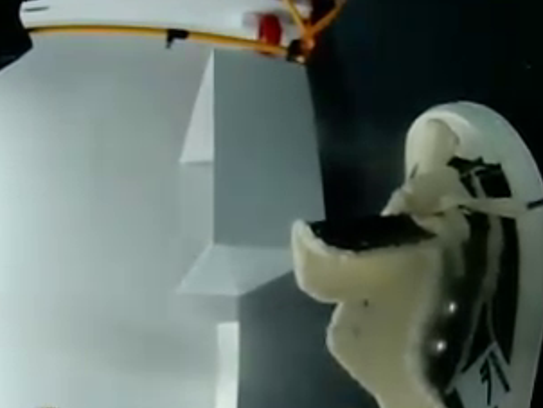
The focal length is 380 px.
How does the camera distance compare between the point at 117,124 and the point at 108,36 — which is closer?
the point at 117,124

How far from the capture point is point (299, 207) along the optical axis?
1.510 ft

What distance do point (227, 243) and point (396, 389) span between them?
25.2cm

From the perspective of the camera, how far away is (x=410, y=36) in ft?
1.05

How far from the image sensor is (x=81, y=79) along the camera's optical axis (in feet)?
5.85

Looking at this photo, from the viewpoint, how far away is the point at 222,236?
0.41 metres

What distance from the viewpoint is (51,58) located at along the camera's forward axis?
1.79 metres

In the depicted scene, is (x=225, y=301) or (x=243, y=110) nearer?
(x=243, y=110)

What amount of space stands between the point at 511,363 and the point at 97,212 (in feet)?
5.44

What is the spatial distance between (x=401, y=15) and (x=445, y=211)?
25.3 centimetres

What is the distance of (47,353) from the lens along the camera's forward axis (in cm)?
128.4

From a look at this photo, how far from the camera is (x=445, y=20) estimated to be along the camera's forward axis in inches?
10.85

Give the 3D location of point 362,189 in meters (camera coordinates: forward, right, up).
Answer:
(0.397, 0.096, 0.018)

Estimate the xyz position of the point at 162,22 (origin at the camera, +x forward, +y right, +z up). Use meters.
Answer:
(2.154, -0.618, 1.185)

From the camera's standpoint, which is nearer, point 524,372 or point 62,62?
point 524,372

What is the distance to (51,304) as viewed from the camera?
4.457 feet

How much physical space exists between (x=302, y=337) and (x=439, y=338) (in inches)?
13.92

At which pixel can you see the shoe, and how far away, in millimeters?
(443, 283), 162 millimeters
